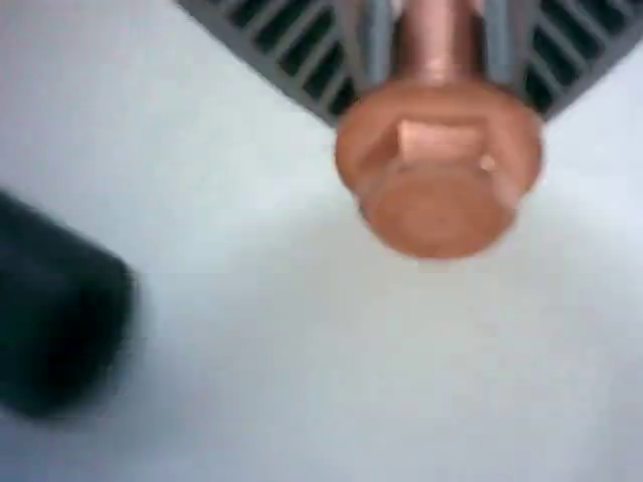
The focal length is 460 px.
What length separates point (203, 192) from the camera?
13.0 cm

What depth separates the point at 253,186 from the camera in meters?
0.127

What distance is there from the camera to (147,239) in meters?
0.142

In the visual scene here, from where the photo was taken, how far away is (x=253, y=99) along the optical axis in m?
0.114

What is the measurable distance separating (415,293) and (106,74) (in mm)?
103

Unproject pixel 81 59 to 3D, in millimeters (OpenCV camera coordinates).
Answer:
(-57, -44, 115)

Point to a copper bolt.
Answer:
(437, 166)

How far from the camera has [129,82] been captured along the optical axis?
0.116 m

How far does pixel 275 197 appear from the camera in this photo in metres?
0.127

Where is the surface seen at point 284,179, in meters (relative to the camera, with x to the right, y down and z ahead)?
(-0.007, -0.015, 0.124)

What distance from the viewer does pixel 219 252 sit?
0.460ft

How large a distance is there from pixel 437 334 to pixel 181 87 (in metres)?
0.103

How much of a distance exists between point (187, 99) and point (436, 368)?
112 mm

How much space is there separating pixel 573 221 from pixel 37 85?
143 millimetres

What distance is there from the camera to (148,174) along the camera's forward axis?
5.11 inches
